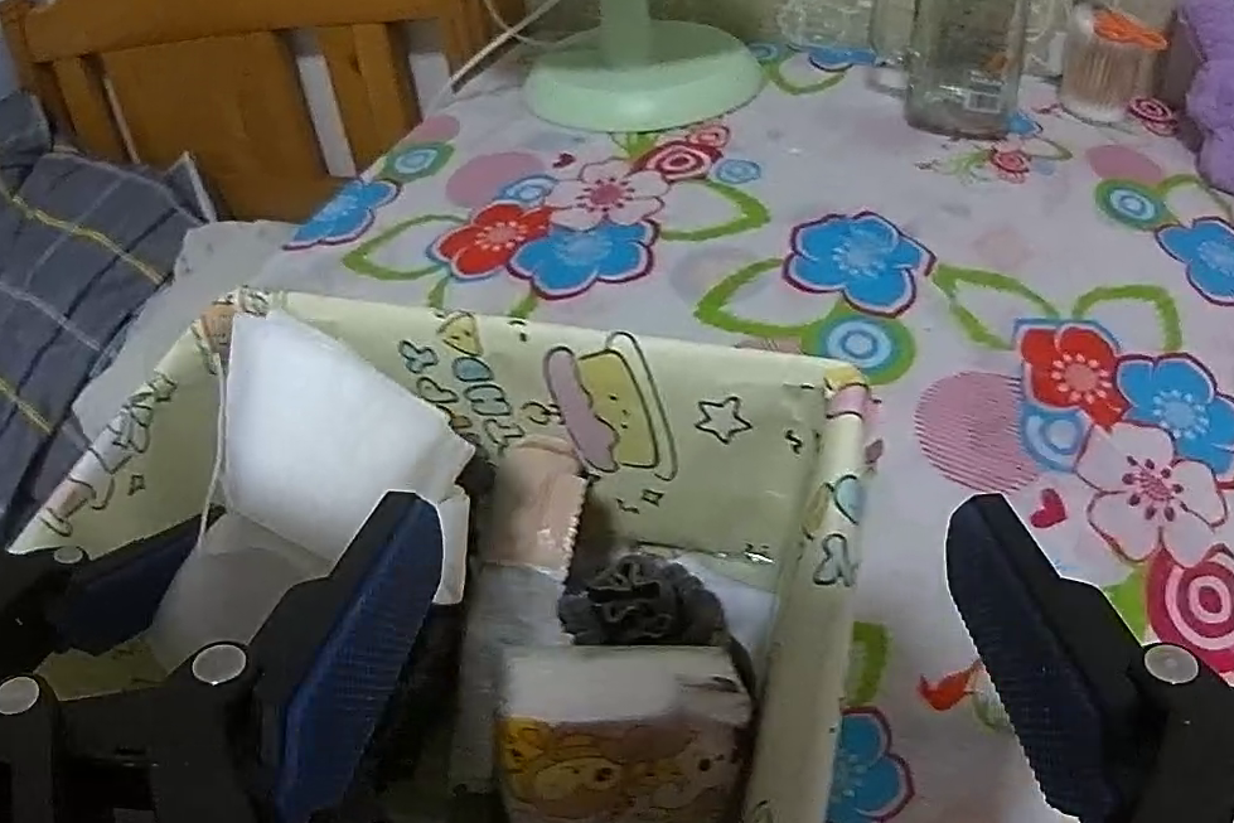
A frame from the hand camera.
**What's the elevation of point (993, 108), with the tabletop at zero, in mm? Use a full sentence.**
Relative to the tabletop, the height of point (993, 108) is 26 mm.

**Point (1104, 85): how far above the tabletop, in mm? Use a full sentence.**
Point (1104, 85) is 29 mm above the tabletop.

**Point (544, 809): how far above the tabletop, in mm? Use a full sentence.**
Measured up from the tabletop, point (544, 809) is at 71 mm.

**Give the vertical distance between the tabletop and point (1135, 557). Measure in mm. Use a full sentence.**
Relative to the tabletop, the height of point (1135, 557) is 0 mm.

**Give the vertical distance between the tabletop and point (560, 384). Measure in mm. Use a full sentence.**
Measured up from the tabletop, point (560, 384) is at 84 mm.

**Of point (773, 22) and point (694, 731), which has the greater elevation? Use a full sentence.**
Of point (773, 22) and point (694, 731), point (694, 731) is higher.

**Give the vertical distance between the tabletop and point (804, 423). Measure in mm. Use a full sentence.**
Relative to the tabletop, the height of point (804, 423) is 82 mm.

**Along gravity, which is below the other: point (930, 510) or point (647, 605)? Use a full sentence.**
Of point (930, 510) and point (647, 605), point (930, 510) is lower.

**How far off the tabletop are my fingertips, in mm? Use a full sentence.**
The tool tip's height over the tabletop is 117 mm.

